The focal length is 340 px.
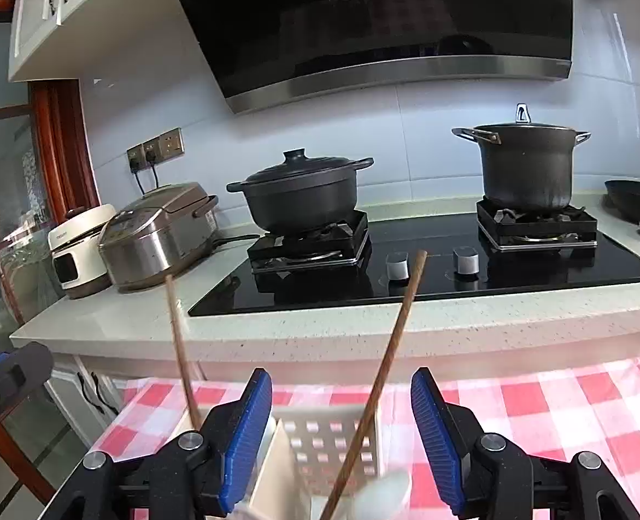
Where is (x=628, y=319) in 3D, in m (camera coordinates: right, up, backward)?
(0.395, -0.064, -0.291)

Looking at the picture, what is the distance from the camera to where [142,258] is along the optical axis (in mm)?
719

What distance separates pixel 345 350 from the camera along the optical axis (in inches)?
15.65

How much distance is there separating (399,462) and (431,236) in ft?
1.573

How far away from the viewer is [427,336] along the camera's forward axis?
36.7cm

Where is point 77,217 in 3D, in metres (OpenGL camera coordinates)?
(-0.710, 0.145, -0.799)

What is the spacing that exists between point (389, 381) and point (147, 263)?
23.96 inches

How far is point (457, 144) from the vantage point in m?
0.822

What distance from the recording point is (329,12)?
23.91 inches

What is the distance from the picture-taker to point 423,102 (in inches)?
31.71

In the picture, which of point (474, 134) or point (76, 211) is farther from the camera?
point (76, 211)

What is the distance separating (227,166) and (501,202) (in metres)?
0.782

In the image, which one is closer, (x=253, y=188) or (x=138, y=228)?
(x=253, y=188)

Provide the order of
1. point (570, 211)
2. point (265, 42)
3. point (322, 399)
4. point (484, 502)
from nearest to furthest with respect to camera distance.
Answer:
point (484, 502) → point (322, 399) → point (570, 211) → point (265, 42)

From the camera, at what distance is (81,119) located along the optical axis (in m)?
1.035

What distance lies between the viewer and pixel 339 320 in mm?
428

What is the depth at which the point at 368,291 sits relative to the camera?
48.3 cm

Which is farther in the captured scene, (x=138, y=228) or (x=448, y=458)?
(x=138, y=228)

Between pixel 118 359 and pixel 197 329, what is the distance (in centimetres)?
23.8

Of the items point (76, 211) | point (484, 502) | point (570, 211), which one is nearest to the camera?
point (484, 502)

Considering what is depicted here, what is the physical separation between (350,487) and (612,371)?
15.20 inches

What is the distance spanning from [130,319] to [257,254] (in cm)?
29.2

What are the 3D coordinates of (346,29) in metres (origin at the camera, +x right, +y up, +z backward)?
(0.051, 0.531, -0.638)
